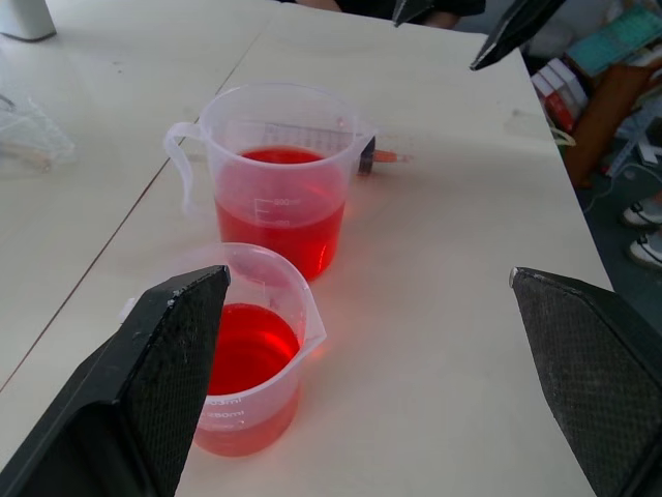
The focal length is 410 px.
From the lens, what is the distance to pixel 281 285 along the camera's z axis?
207 millimetres

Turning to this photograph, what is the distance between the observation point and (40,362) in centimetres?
23.1

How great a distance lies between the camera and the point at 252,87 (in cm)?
26.6

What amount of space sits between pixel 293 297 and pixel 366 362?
7.7 cm

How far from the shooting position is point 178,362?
0.070 m

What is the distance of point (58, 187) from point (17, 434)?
0.195 meters

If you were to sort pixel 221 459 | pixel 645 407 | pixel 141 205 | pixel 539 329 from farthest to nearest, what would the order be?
pixel 141 205 → pixel 221 459 → pixel 539 329 → pixel 645 407

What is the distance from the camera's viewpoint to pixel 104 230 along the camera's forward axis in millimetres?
301

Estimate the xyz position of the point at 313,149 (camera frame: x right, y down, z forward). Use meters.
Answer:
(-0.013, -0.072, 0.290)

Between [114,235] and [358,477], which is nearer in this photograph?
[358,477]

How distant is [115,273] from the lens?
27.7 cm

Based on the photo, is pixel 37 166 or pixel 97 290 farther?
pixel 37 166

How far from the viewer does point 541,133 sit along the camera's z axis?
462mm

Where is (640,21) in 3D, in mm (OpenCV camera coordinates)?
(981, -733, 1285)

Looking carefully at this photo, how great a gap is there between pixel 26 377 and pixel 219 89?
0.338 metres

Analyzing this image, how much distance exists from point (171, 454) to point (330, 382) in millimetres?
182

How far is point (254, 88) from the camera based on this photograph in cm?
26.7

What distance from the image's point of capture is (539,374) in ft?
0.291

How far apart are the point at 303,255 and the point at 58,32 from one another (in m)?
0.482

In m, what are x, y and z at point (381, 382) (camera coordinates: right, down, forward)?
(0.029, 0.079, 0.246)

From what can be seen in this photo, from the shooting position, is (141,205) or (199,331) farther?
(141,205)

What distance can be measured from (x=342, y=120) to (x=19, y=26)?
45.1cm

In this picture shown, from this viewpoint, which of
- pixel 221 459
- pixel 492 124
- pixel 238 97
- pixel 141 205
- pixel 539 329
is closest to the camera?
pixel 539 329
